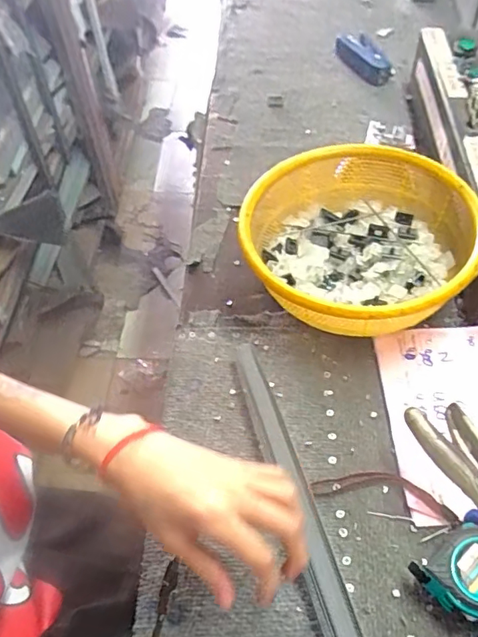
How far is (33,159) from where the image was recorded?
130.6cm

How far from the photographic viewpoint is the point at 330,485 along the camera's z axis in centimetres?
39.9

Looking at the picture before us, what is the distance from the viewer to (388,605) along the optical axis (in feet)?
1.103

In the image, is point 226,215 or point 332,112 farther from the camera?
point 332,112

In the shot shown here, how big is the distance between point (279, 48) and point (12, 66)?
24.03 inches

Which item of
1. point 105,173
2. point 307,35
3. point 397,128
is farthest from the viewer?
point 105,173

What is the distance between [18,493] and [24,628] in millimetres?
115

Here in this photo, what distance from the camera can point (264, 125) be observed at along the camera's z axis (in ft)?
2.431

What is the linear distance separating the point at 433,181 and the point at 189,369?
316 mm

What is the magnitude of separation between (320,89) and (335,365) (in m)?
0.473

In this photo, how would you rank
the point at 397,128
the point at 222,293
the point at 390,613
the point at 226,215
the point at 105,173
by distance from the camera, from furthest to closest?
1. the point at 105,173
2. the point at 397,128
3. the point at 226,215
4. the point at 222,293
5. the point at 390,613

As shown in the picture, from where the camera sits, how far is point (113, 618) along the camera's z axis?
15.03 inches

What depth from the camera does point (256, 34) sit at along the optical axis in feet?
2.902

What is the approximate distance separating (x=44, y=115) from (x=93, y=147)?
0.305 m

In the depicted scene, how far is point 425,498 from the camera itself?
384mm

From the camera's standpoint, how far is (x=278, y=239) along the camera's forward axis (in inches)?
22.32

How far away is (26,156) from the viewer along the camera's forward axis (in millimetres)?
1282

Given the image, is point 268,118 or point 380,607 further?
point 268,118

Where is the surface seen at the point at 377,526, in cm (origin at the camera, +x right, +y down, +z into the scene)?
(11.3, 17.0, 37.8)

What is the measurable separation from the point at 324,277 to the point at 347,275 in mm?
24

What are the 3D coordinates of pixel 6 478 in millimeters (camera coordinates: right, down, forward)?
(-112, 81, 255)

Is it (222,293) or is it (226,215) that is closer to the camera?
(222,293)

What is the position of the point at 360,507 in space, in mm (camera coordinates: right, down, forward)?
(101, 157, 389)
